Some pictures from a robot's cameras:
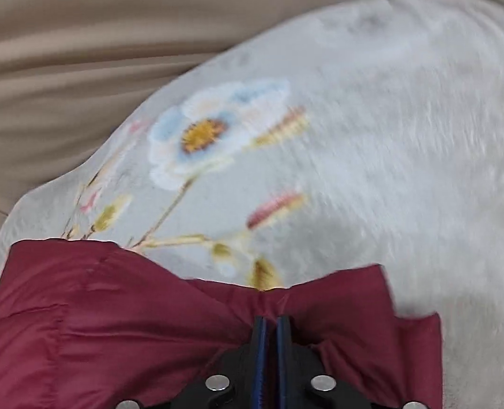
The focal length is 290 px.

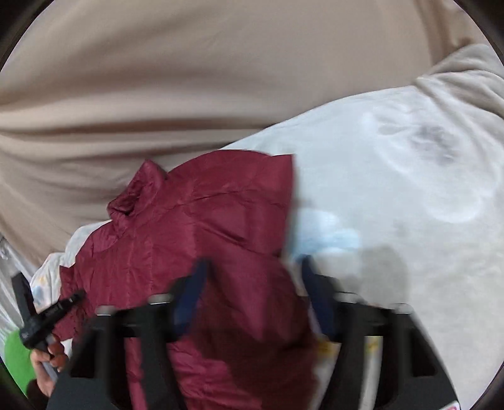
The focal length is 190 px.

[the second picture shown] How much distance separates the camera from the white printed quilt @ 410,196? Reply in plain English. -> Measured from the camera, the white printed quilt @ 410,196 is 116 mm away.
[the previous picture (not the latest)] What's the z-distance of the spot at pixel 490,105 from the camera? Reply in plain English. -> The spot at pixel 490,105 is at a depth of 160 mm.
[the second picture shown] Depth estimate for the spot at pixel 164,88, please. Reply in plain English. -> From where the picture was taken, the spot at pixel 164,88 is about 202 mm away.
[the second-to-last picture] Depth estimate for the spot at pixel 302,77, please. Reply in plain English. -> Looking through the camera, the spot at pixel 302,77 is about 295 mm away.
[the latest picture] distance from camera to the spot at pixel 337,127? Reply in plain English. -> The camera is separated from the spot at pixel 337,127 by 191 mm.
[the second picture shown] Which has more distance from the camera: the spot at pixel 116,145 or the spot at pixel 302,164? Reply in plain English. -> In terms of distance to the camera, between the spot at pixel 302,164 and the spot at pixel 116,145 the larger belongs to the spot at pixel 116,145.
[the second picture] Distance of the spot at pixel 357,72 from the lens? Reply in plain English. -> Along the camera's viewing axis, the spot at pixel 357,72 is 207 mm out.
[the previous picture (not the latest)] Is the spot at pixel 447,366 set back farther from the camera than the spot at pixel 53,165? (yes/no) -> no
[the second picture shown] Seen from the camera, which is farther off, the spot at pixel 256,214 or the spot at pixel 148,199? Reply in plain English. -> Of the spot at pixel 256,214 and the spot at pixel 148,199, the one sitting further away is the spot at pixel 148,199.
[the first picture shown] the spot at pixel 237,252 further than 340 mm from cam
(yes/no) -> no
